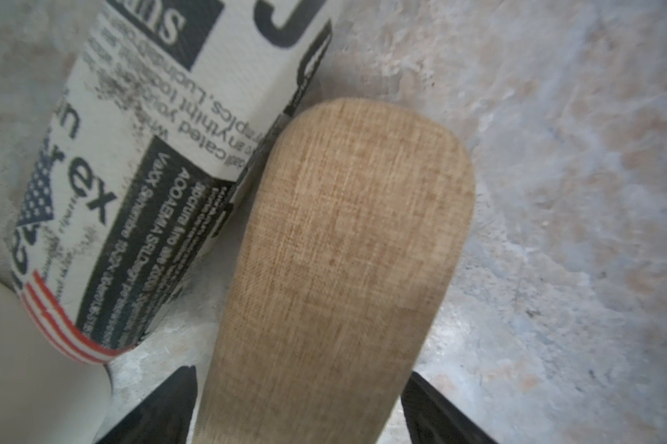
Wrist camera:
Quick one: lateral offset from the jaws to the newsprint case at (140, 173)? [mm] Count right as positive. -42
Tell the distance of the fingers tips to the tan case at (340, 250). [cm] 6
